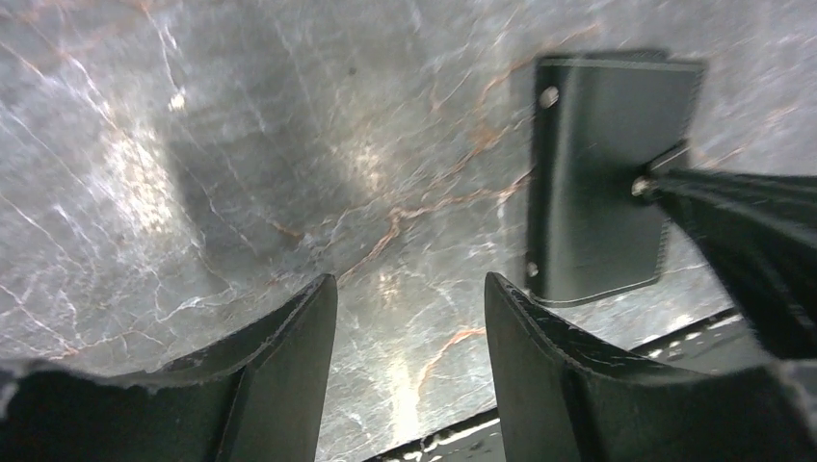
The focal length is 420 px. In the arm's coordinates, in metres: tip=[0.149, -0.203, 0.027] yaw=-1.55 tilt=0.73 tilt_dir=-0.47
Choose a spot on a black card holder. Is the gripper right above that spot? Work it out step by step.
Black card holder: at (617, 96)
Where the gripper would land: (392, 268)
Error right in the picture ≈ 0.089 m
Error up in the picture ≈ 0.066 m
Picture right, in the arm's axes = (cos(yaw), sin(yaw)) = (cos(-1.55), sin(-1.55)) = (0.021, -1.000)
Picture up, in the arm's axes = (-sin(yaw), cos(yaw)) = (1.000, 0.021)
Move = error right * picture right + error up * picture up = 0.089 * (0.021, -1.000) + 0.066 * (1.000, 0.021) = (0.068, -0.088) m
Target = tip + move = (0.149, -0.203) + (0.068, -0.088) = (0.217, -0.291) m
Distance to move = sqrt(0.068^2 + (-0.088)^2) = 0.111 m
Lined up (within 0.02 m)? 0.111 >= 0.02, so no
